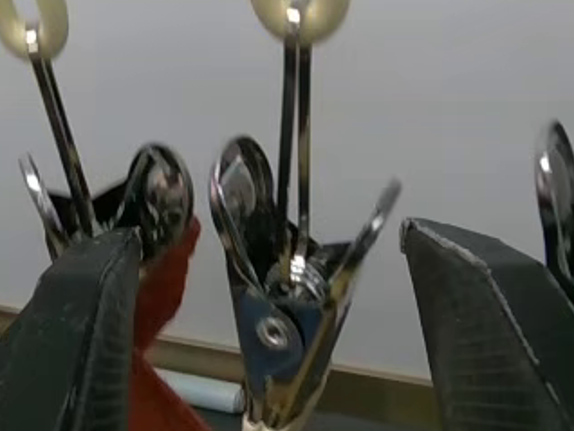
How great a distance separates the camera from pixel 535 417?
71 mm

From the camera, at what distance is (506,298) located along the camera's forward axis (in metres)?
0.079

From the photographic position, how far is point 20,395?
0.212 feet

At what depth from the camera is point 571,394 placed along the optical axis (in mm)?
69

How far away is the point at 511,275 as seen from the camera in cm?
8.2

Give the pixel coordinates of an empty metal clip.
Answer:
[273,329]

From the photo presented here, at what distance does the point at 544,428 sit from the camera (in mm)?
70

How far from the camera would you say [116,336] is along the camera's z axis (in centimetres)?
8.1

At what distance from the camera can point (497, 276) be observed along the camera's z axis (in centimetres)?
8.2
